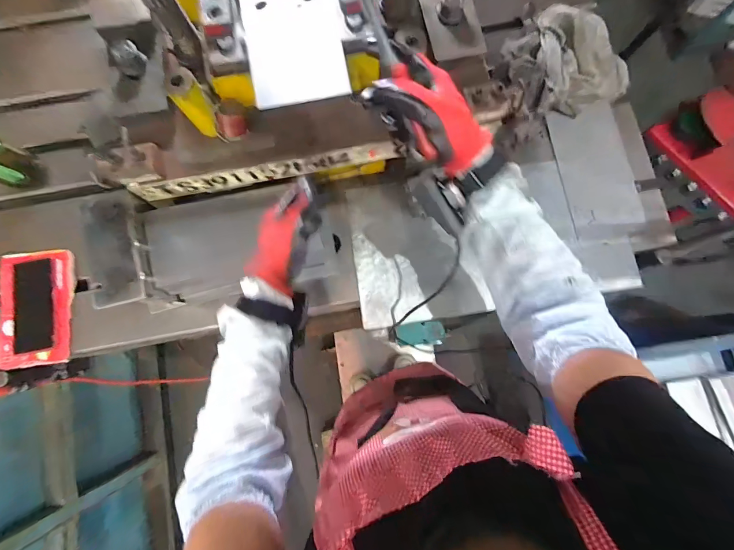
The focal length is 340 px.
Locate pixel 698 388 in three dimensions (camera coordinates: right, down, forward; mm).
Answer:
(1147, 393, 1175)

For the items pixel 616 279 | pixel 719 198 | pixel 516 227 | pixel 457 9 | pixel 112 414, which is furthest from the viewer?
pixel 112 414

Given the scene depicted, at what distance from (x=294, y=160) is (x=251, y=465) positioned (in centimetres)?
40.6

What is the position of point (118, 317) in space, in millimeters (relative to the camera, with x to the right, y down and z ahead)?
(-494, 84, 689)

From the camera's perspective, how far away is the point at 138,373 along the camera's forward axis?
1418 millimetres

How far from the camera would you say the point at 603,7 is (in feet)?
4.851

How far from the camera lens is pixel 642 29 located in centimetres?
132.6

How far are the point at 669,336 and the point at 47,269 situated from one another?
1.921 metres

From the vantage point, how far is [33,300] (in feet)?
2.047

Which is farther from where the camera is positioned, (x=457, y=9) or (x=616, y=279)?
(x=616, y=279)

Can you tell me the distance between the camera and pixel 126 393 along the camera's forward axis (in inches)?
50.61

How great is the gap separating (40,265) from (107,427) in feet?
2.757

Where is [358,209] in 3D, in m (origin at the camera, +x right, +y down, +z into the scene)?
(-0.015, -0.122, 0.634)

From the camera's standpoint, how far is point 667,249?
62.4cm

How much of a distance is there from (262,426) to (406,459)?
0.507ft

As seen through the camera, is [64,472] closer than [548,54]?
No

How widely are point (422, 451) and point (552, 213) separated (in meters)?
0.556

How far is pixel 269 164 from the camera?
1.746 ft

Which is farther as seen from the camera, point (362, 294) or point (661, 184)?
point (661, 184)

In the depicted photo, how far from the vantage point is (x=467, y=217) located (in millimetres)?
366

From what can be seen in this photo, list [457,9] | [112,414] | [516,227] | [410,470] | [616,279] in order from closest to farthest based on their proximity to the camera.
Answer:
[410,470], [516,227], [457,9], [616,279], [112,414]

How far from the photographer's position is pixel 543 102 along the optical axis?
2.092ft

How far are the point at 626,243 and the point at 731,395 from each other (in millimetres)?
1138
